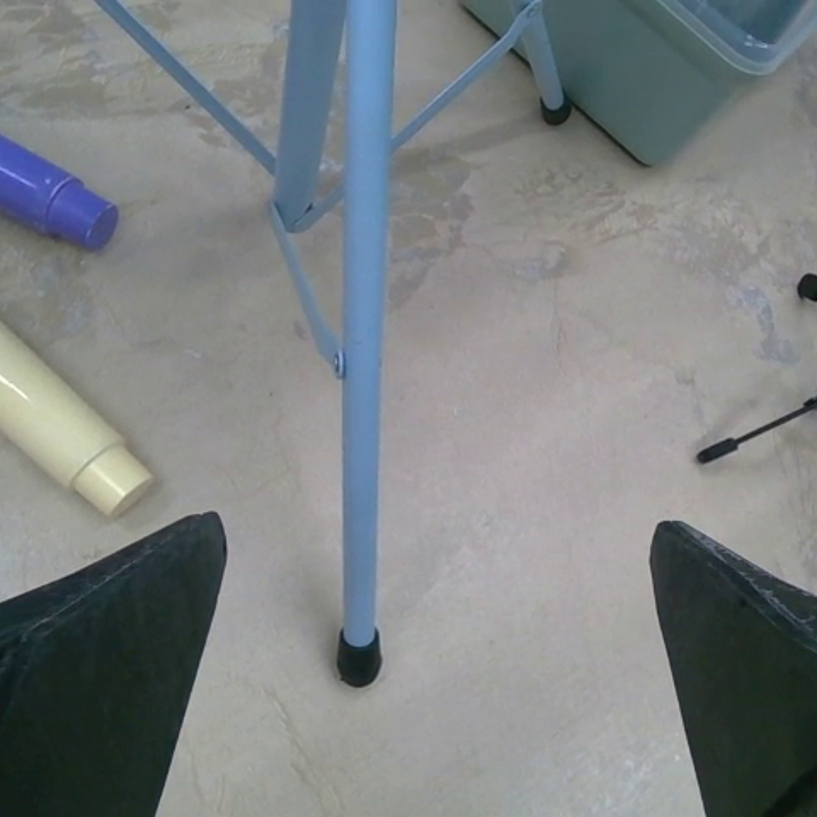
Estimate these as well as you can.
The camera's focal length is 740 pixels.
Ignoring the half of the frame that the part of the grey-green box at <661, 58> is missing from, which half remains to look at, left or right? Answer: right
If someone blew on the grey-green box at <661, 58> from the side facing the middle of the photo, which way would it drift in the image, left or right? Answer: right
